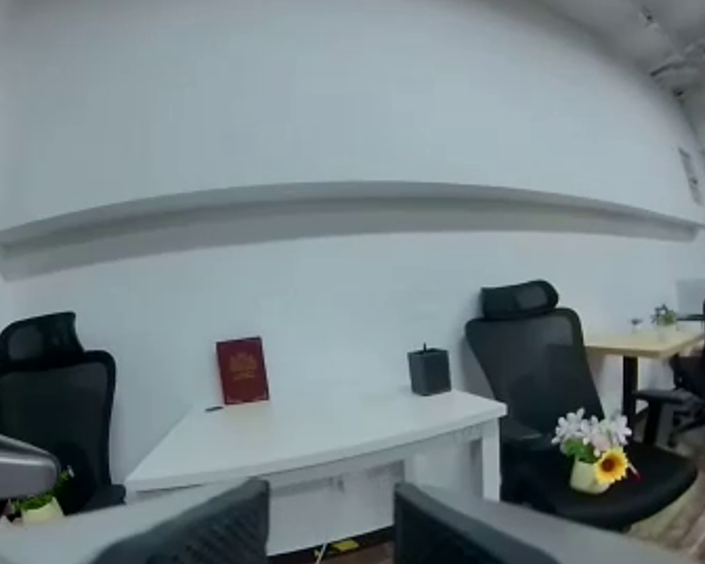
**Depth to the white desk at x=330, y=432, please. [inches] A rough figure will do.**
It's about 24 in away.

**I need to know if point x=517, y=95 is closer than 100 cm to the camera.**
No.

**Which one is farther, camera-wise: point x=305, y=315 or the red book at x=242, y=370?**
Point x=305, y=315, I'd say.

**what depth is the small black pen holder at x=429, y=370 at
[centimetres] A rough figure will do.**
Maybe 82 cm.

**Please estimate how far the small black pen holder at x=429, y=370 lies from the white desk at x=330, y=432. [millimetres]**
About 337 mm apart.

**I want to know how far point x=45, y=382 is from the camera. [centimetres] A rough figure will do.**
It's about 73 cm away.

